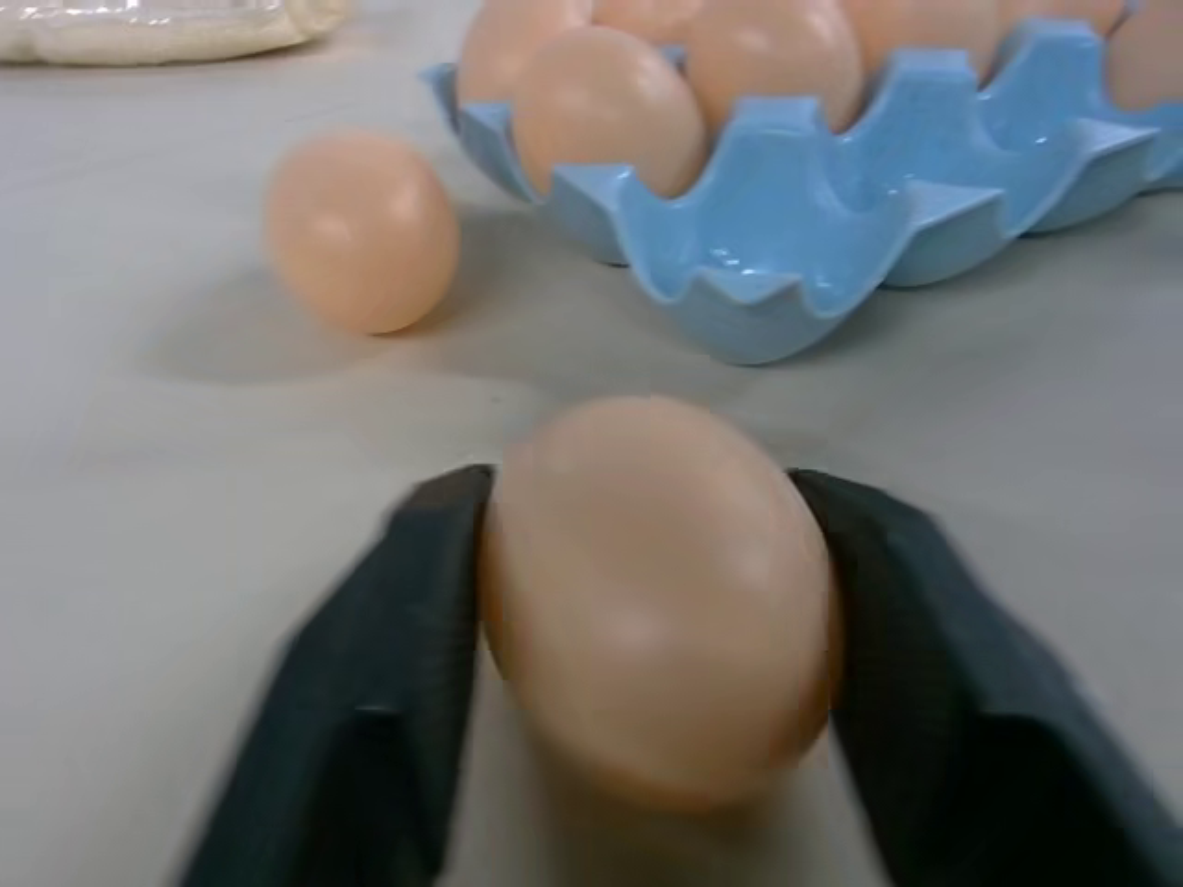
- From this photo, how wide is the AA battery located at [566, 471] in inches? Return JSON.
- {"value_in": null}
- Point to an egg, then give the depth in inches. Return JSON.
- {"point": [646, 590], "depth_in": 2.9}
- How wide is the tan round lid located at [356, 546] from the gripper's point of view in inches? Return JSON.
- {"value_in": null}
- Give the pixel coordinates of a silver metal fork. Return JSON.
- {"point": null}
